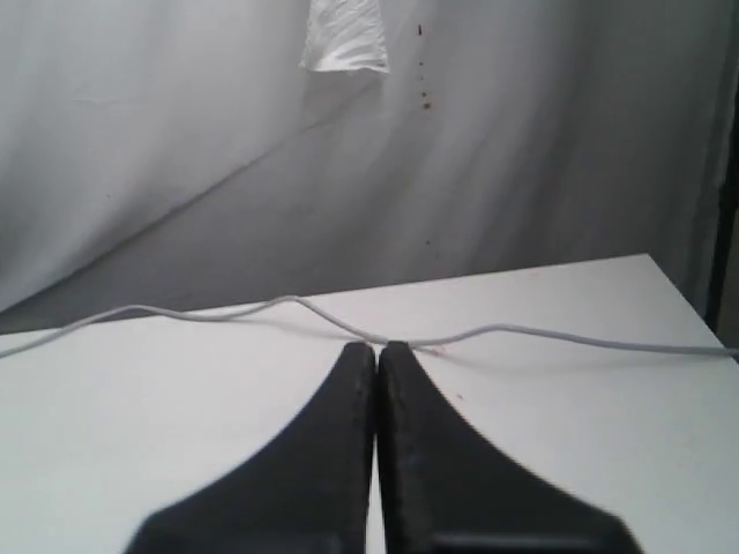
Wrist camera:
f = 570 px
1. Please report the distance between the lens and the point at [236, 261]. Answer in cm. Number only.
99.6
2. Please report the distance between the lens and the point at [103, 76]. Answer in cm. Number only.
80.6
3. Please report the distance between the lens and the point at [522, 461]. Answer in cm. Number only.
48.2
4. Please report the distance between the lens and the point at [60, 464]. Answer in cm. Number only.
54.6
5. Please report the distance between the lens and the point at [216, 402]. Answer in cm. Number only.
58.9
